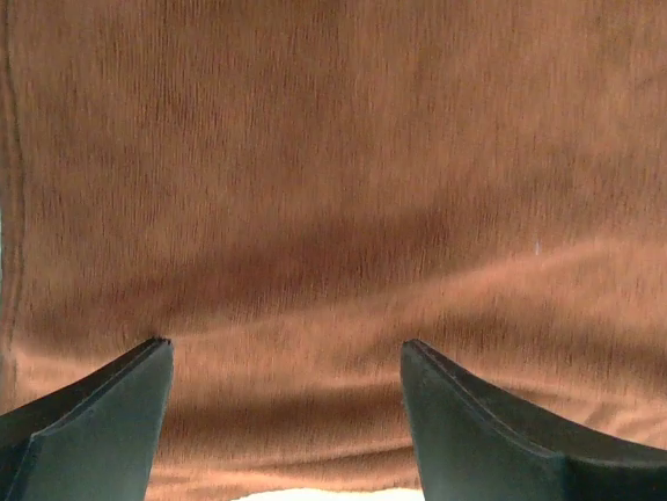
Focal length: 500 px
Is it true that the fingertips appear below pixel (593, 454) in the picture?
No.
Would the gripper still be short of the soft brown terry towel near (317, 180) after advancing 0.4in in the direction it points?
Yes.
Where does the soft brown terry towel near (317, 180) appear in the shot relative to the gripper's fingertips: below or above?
Above.
